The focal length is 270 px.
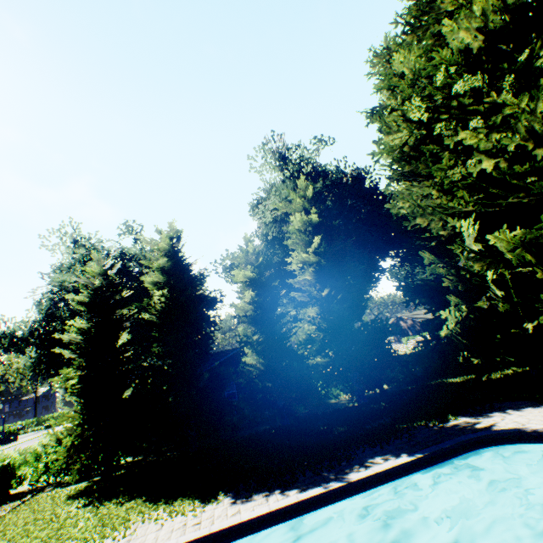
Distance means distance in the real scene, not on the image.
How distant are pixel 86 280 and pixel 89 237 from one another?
1470 cm

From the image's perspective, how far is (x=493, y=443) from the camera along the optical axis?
29.8ft

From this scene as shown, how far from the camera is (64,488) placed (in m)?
13.9

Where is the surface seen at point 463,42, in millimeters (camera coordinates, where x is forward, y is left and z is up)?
(12781, -9047, 10764)

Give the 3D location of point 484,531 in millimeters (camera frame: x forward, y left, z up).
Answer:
(7953, -6226, -7618)

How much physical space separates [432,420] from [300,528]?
23.6 feet

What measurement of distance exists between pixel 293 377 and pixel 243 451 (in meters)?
4.33

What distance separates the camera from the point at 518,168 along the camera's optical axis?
11.4m

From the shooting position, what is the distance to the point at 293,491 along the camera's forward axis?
834cm

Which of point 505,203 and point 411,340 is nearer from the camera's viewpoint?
point 505,203

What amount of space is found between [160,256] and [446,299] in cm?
1694

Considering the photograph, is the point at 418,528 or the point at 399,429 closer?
the point at 418,528

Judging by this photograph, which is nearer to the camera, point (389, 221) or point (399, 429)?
point (399, 429)

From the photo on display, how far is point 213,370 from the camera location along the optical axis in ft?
58.8

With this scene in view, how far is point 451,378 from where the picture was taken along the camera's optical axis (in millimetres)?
17969

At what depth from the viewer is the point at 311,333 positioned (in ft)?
61.0

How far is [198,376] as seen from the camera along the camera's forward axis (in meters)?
15.7

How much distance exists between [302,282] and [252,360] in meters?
6.58

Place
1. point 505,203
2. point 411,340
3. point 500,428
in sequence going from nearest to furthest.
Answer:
point 500,428 < point 505,203 < point 411,340

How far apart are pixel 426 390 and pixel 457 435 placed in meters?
7.60

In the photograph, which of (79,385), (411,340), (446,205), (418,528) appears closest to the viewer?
(418,528)

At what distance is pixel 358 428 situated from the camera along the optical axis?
12727mm

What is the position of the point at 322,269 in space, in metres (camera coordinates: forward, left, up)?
(18.34, -3.47, 0.14)
